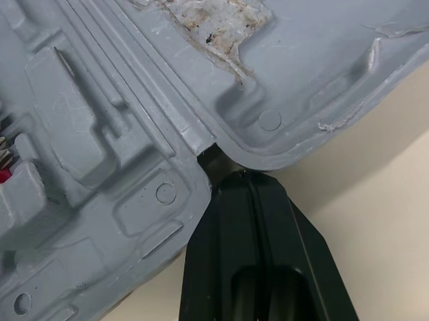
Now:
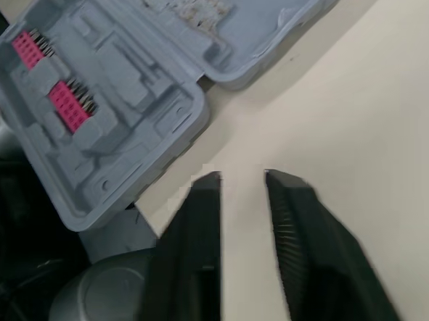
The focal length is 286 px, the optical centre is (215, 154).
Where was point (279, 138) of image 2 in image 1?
hidden
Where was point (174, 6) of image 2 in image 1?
[168, 1]
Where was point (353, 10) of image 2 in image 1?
out of view
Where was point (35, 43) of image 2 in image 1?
out of view
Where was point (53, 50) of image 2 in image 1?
out of view
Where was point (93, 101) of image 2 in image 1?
[12, 149]
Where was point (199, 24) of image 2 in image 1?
[209, 40]
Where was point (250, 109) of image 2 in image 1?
hidden
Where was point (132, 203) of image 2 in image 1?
out of view
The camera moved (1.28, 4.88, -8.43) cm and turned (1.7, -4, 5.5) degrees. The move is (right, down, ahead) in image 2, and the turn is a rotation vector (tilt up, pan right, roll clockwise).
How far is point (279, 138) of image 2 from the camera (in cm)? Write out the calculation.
Same point in image 1: hidden, so can't triangulate
Estimated depth ~ 17.6 cm
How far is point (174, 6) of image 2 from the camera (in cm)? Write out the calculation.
Same point in image 1: (168, 1)
Lens distortion: small
With the camera's turn undone = (168, 1) rotated by (-1.7, 4, -5.5) degrees = (175, 17)
Disparity in y = 17 - 6 = 11 px
Pixels from centre = 17 - 154 = -137 px
Depth = (focal length * move down - pixels from centre * move ahead) / disparity = (286 * 4.88 - (-137) * (-8.43)) / 11 = (1395.68 - 1154.91) / 11 = 240.77 / 11 = 21.9 cm
